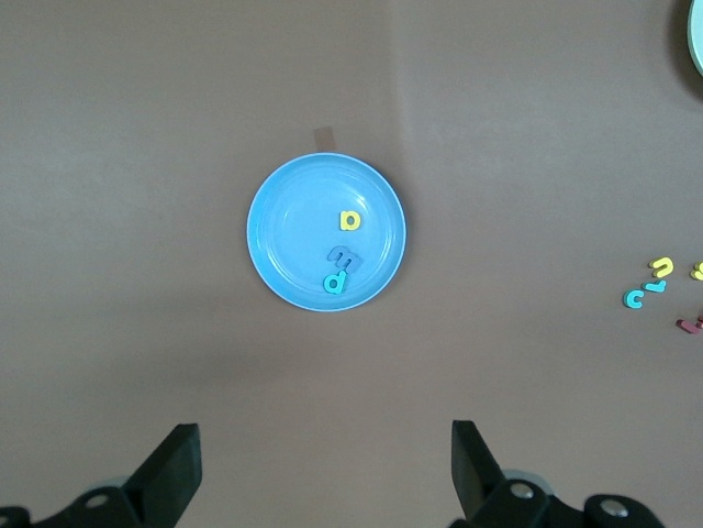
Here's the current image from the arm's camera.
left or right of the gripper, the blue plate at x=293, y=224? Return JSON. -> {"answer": "left"}
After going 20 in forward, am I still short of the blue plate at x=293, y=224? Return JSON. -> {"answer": false}
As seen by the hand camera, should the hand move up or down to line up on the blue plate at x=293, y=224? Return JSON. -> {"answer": "up"}
